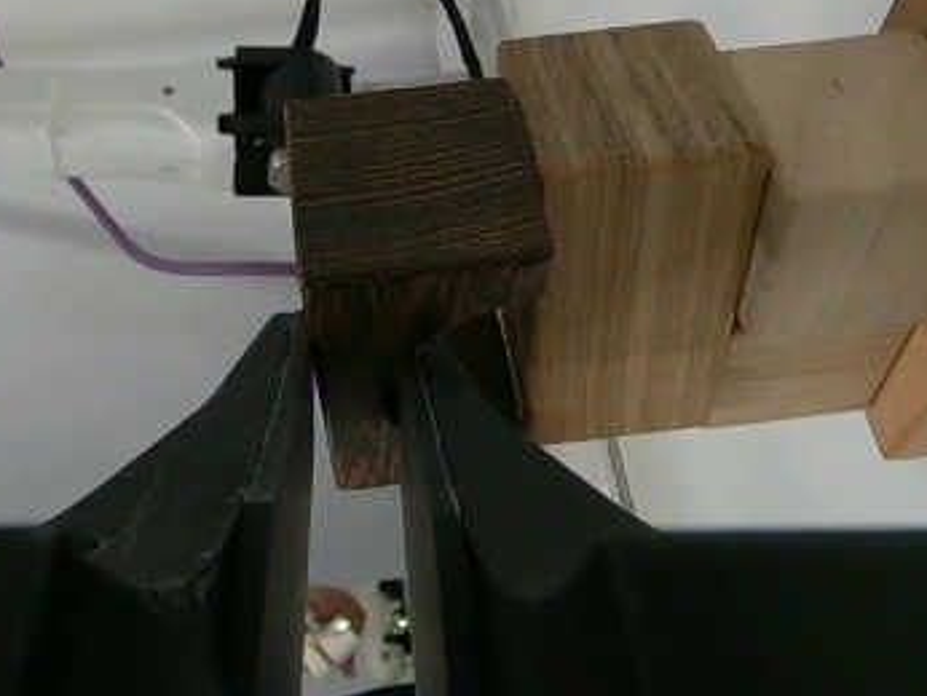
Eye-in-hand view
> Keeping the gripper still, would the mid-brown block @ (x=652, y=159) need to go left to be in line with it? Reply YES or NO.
YES
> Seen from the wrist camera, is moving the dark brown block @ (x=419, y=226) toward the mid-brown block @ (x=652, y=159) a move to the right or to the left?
Right
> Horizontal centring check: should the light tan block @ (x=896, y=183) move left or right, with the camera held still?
Left
